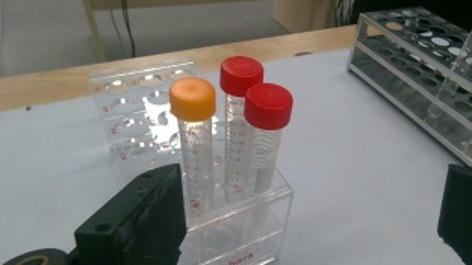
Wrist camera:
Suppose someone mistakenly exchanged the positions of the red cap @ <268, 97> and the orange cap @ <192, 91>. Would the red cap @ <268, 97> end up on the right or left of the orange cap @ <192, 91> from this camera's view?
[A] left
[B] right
[A] left
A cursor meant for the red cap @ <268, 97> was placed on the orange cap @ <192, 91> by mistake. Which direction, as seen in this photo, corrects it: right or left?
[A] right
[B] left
[A] right
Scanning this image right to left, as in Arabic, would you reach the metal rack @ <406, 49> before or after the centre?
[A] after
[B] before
[B] before
